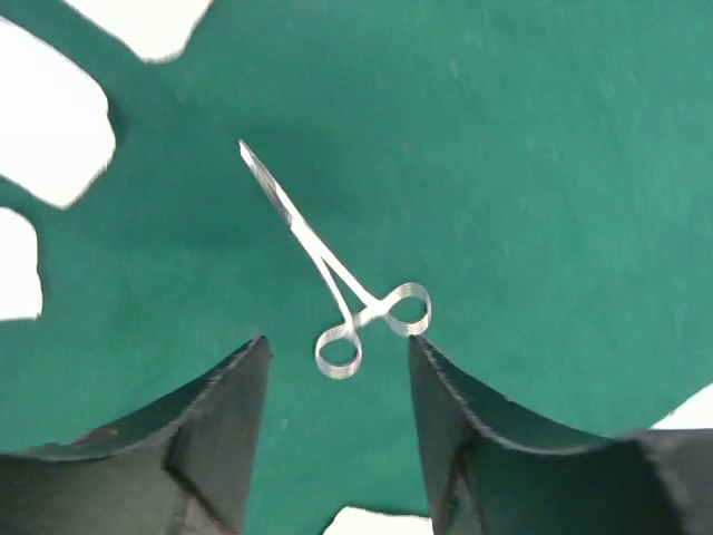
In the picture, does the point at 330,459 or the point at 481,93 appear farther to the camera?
the point at 330,459

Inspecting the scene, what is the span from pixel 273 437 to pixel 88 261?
0.13 m

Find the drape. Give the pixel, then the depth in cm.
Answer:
(535, 167), 20.4 cm

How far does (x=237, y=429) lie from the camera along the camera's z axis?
10.9 cm

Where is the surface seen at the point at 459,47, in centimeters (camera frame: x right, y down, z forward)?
(3.8, -8.9, 17.1)

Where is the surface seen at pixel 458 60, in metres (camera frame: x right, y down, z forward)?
(0.038, -0.084, 0.173)

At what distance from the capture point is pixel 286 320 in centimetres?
20.9

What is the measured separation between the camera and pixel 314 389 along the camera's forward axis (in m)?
0.23

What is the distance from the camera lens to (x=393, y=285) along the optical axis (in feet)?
0.71

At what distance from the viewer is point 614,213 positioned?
0.751ft

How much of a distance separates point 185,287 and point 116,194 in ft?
0.15

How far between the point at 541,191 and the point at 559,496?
18.6 cm

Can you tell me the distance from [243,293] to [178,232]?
0.128 ft

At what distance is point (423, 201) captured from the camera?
0.650 feet

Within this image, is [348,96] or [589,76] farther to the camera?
[589,76]

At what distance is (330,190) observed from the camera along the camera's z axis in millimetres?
185

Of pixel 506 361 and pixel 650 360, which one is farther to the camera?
pixel 650 360

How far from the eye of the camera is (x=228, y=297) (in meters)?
0.20
